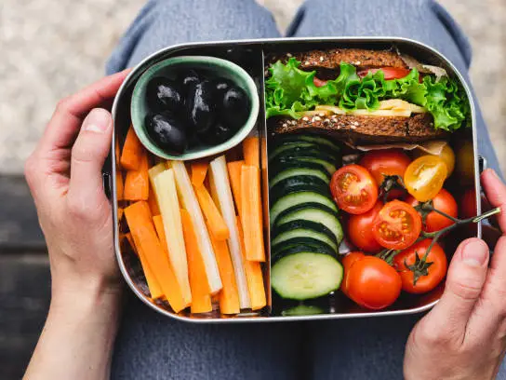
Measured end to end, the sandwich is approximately 0.118m.
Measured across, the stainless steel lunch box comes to 0.225m.
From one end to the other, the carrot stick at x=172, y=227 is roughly 0.079m.
